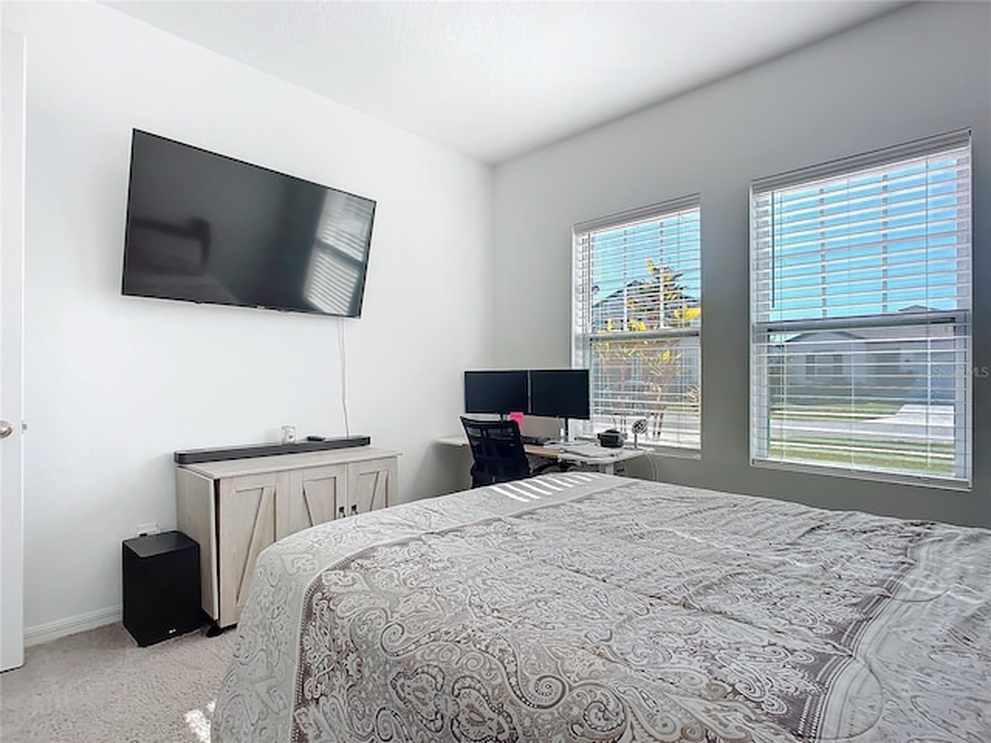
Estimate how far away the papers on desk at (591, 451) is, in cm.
330.3
